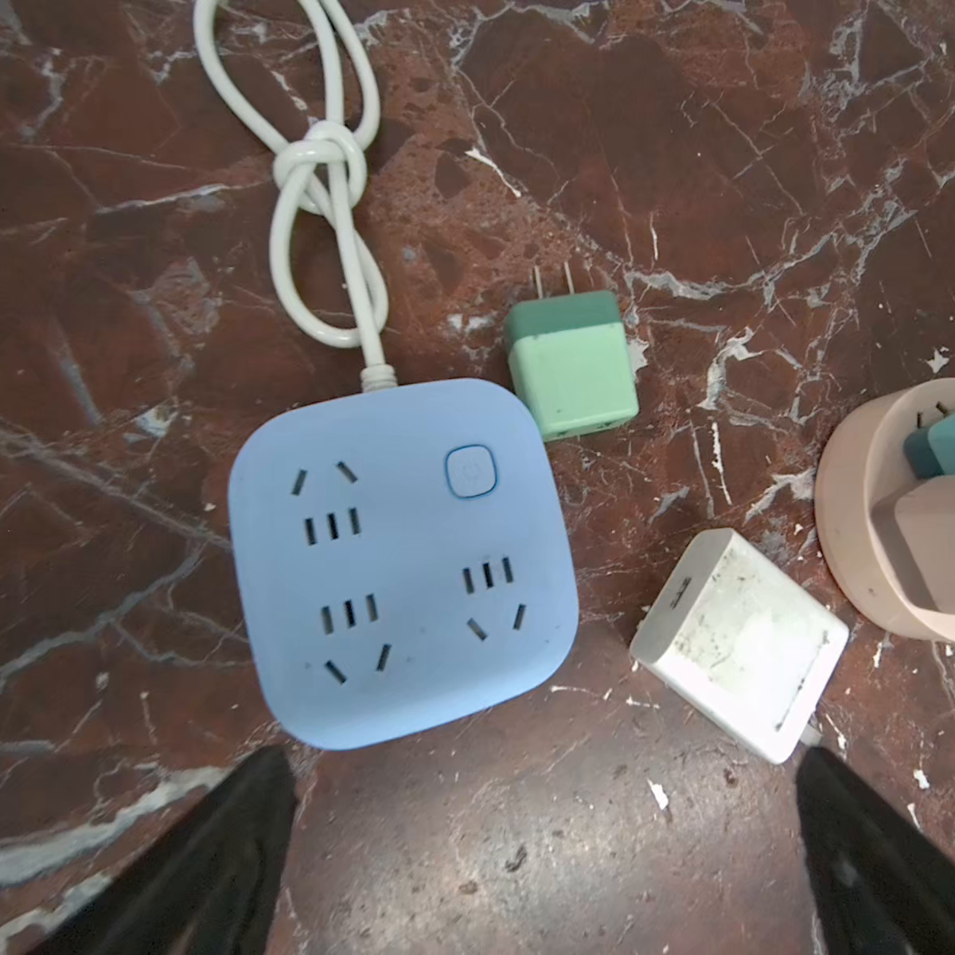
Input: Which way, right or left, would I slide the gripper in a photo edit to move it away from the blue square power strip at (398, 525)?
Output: right
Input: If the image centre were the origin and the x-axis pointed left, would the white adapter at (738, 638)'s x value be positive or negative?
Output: negative
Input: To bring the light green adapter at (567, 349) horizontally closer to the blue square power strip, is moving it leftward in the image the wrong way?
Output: no
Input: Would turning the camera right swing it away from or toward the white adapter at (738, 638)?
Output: toward
